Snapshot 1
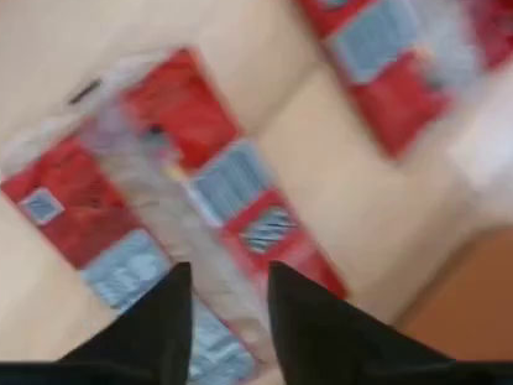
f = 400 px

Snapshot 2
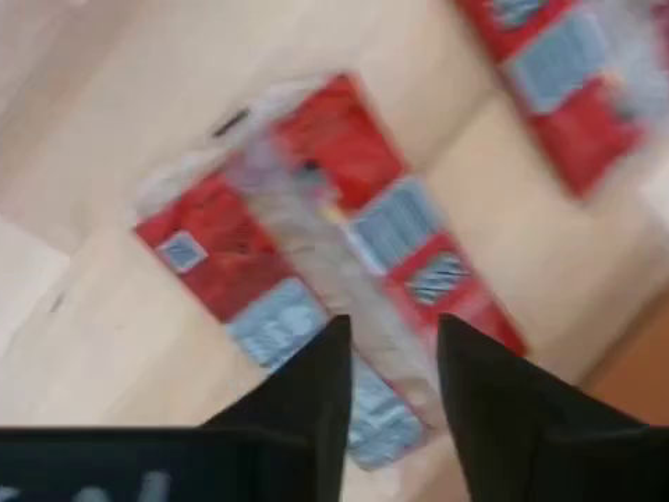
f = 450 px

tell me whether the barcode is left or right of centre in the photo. right
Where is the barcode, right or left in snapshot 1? right
